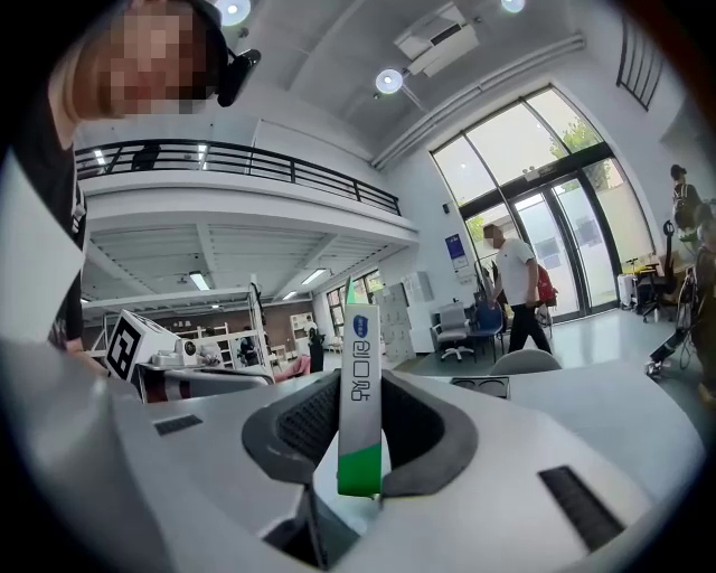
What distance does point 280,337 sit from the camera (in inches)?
194.11

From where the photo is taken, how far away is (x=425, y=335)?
10.152ft

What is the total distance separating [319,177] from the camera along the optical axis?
2.60m

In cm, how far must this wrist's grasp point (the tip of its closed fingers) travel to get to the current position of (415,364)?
321.1

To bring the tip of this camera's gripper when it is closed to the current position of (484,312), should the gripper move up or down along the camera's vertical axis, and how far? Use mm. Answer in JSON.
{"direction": "down", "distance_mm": 319}

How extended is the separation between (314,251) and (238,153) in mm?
2105

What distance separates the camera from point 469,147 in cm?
262.4

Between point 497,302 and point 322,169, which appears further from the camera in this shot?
point 322,169

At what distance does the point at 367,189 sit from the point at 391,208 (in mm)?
686

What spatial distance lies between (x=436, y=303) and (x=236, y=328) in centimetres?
576.8

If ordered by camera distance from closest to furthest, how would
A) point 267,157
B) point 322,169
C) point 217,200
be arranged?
point 217,200 < point 267,157 < point 322,169

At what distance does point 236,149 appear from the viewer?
164.0cm

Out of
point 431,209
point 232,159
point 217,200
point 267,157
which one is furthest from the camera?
point 431,209

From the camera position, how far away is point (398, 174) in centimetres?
374.0

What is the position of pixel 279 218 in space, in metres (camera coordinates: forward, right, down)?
(1.741, -0.943, -0.794)

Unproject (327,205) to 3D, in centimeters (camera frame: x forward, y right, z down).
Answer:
(215.3, -47.1, -113.5)

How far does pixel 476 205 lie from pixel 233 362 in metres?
7.70

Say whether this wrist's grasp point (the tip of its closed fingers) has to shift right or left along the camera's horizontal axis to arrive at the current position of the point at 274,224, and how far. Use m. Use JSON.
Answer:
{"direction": "left", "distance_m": 1.028}

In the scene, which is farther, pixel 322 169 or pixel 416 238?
pixel 416 238

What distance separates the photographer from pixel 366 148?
3.55 m

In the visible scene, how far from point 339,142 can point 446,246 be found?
10.865 ft

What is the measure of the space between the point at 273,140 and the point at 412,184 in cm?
304.2

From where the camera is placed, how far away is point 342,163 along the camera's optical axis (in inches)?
124.28

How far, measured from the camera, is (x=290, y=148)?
240.8 cm

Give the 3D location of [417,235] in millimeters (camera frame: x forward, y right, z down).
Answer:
(3553, 1247, -1167)

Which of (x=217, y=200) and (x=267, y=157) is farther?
(x=267, y=157)

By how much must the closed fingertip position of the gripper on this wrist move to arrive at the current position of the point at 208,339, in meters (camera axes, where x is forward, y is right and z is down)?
(1.012, -1.300, 0.387)
